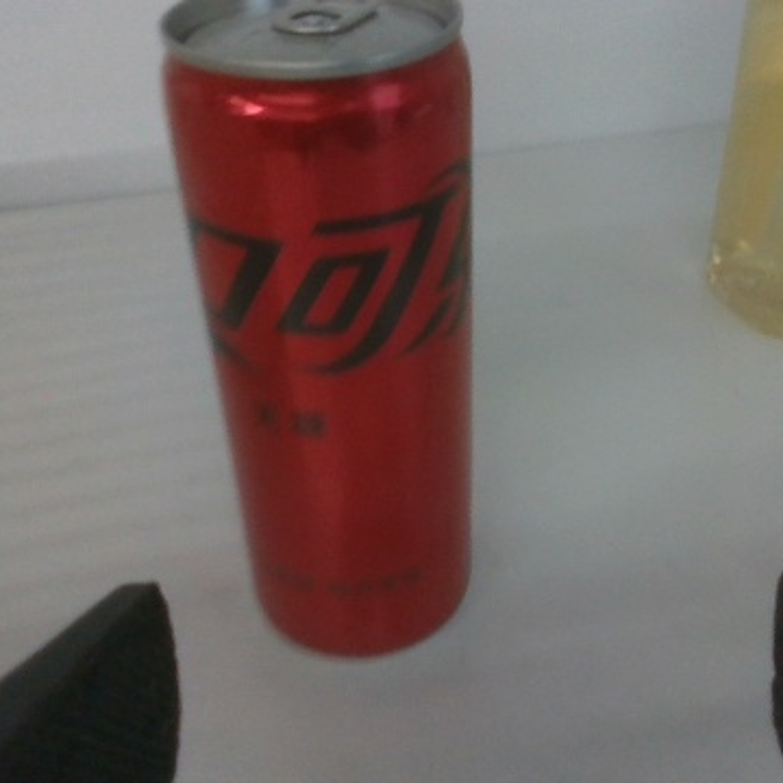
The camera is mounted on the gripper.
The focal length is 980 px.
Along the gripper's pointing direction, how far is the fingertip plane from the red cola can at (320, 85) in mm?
Approx. 61 mm
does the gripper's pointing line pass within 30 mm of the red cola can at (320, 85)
No
